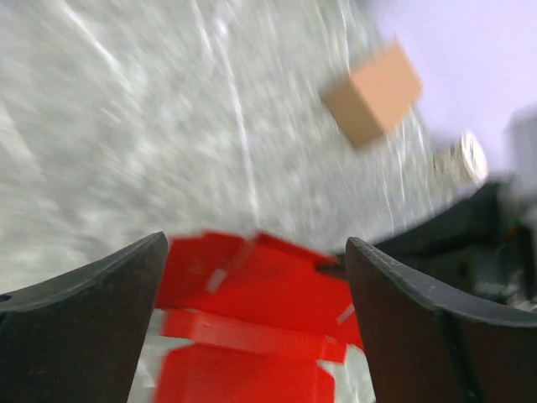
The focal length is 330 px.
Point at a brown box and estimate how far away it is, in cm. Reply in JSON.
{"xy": [370, 102], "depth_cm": 40.1}
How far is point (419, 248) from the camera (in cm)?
18.5
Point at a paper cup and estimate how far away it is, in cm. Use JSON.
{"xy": [461, 164], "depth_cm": 53.5}
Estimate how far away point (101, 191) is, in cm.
24.0
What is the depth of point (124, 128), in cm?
26.3
